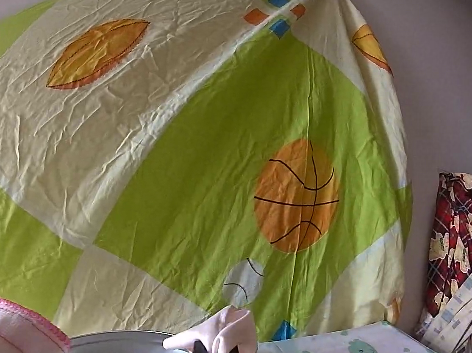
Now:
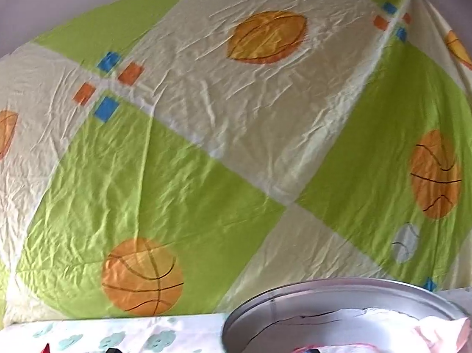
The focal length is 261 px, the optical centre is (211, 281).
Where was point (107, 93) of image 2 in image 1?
out of view
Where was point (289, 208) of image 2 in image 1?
[86, 251]
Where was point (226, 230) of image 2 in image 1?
[30, 275]
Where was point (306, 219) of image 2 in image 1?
[108, 261]
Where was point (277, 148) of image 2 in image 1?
[73, 185]
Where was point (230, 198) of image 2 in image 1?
[30, 243]
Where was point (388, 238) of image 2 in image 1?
[217, 278]
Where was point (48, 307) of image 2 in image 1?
out of view
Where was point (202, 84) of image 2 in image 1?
[17, 120]
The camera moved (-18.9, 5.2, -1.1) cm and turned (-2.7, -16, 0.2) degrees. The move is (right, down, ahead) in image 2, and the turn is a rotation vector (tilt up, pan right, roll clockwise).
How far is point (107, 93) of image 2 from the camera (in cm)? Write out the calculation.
Same point in image 1: out of view, so can't triangulate
Depth by eye ≈ 32.0 cm
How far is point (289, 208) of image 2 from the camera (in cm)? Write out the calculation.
Same point in image 1: (86, 251)
Lens distortion: too large to triangulate
Depth by eye ≈ 36.6 cm
